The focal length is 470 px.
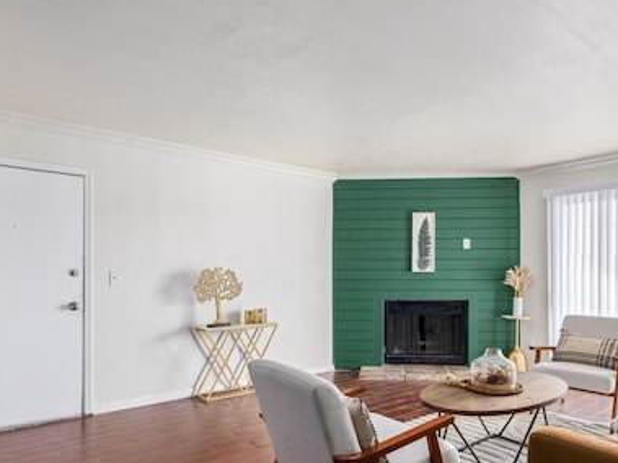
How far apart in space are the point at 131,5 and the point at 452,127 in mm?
2499

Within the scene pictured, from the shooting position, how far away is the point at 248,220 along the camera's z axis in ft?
16.7

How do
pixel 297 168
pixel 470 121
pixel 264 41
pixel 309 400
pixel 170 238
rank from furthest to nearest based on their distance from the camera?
pixel 297 168 > pixel 170 238 > pixel 470 121 > pixel 264 41 > pixel 309 400

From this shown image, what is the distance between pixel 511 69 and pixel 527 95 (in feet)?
1.57

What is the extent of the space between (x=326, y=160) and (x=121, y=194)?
202cm

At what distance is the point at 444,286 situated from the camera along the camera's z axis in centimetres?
542

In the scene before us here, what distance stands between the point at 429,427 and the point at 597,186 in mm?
3994

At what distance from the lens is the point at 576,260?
4768 millimetres

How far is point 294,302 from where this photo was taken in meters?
5.35

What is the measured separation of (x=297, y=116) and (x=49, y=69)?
1.58 metres

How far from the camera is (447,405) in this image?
2385 mm

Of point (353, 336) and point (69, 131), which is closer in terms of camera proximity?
point (69, 131)

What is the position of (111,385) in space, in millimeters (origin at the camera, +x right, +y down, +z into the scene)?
(-1680, 1342, 4145)

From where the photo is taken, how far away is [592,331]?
3.79 metres

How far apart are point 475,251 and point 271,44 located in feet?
12.3

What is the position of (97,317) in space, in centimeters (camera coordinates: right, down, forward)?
(-176, 74, 413)

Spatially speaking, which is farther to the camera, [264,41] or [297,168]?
[297,168]

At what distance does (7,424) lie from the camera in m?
3.70

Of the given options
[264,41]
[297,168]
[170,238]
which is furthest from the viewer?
[297,168]

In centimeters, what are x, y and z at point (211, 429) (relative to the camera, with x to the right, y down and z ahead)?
(-74, 153, 357)

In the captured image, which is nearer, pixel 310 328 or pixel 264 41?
pixel 264 41

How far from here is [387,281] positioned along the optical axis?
5.55 metres

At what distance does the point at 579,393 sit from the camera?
4169 millimetres
